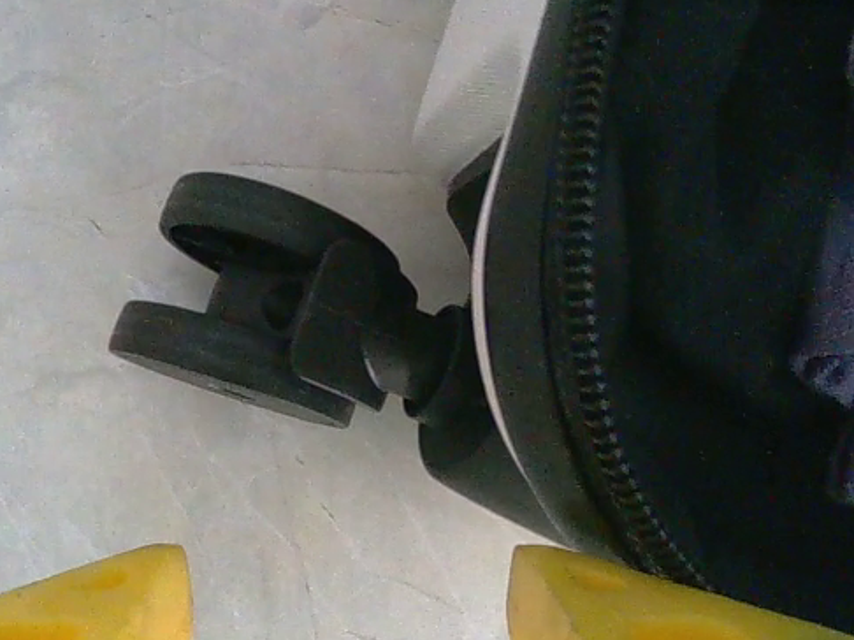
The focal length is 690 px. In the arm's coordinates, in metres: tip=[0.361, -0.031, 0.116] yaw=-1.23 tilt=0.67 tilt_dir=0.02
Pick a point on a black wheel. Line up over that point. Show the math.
Black wheel: pixel (250, 294)
Where the gripper would land: (261, 514)
Offset right in the picture: about -0.010 m
Offset up in the picture: about 0.047 m
Picture right, in the arm's axes = (cos(yaw), sin(yaw)) = (cos(-1.23), sin(-1.23)) = (0.334, -0.942)
Picture up, in the arm's axes = (-sin(yaw), cos(yaw)) = (0.942, 0.334)
Move = offset right * picture right + offset up * picture up = -0.010 * (0.334, -0.942) + 0.047 * (0.942, 0.334) = (0.041, 0.025) m
Target = tip + move = (0.361, -0.031) + (0.041, 0.025) = (0.402, -0.006) m
Distance to move = sqrt(0.041^2 + 0.025^2) = 0.048 m
Lined up before the move (within 0.02 m)? 0.048 >= 0.02, so no
